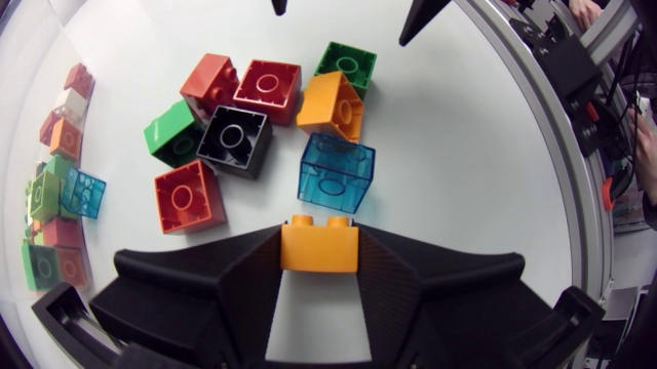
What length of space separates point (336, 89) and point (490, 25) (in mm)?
230

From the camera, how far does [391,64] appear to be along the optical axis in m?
0.159

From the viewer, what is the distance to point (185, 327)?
2.9 cm

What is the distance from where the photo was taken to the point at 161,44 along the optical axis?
0.167 meters

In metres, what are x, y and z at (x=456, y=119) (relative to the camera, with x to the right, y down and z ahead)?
(0.100, -0.035, 0.146)

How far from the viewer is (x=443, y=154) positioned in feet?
0.452

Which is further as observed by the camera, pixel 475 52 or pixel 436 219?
pixel 475 52

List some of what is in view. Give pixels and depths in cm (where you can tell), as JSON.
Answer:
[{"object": "clear blue brick", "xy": [337, 171]}, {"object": "orange brick", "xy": [319, 243], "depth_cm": 9.1}]

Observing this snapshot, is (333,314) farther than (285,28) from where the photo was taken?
No

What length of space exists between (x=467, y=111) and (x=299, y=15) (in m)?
0.162

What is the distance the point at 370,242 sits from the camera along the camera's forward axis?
0.253 feet

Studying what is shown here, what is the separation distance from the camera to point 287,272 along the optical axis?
0.114 m

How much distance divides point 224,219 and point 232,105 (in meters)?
0.070

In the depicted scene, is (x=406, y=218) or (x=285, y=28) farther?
(x=285, y=28)

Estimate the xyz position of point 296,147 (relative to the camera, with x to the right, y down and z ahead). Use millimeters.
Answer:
(-13, -12, 136)

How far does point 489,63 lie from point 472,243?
0.178 metres

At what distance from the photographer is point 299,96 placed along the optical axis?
0.146 meters

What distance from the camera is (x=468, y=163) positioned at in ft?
0.448
